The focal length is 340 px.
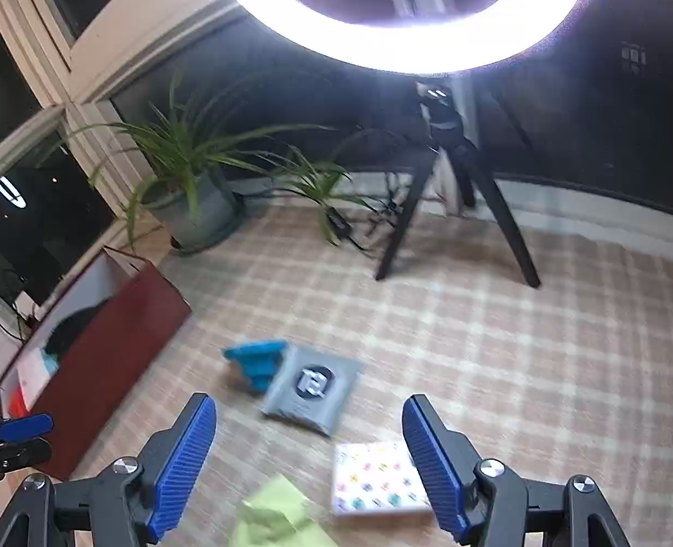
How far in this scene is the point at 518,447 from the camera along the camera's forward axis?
0.676 feet

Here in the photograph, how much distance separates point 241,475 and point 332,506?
0.288ft

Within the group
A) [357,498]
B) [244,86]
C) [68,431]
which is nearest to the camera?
[357,498]

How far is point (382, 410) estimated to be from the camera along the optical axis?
26.3cm

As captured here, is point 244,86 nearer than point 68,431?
No

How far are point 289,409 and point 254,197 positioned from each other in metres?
0.413

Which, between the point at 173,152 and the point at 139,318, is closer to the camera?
the point at 139,318

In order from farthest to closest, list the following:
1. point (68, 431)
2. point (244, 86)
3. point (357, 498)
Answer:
point (244, 86) → point (68, 431) → point (357, 498)

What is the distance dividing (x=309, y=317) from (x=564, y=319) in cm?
26.4

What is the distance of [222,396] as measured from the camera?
12.33 inches

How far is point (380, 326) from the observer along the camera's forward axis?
32.5 cm

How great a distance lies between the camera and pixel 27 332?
1.555 feet

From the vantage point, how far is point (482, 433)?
0.224m

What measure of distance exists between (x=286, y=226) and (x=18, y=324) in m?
0.604

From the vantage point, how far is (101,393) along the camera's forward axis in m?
0.315

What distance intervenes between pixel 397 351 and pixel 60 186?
802 mm

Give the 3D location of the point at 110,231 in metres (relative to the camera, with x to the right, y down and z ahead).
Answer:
(-0.559, -0.120, 0.709)

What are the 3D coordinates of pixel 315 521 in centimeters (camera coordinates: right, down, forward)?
(-1.2, 18.7, 20.7)

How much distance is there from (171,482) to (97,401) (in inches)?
14.15

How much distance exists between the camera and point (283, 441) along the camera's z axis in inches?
10.36

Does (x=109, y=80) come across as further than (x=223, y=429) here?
Yes

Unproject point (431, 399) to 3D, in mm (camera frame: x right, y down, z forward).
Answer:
(80, 101, 258)

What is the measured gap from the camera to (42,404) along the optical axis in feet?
0.812
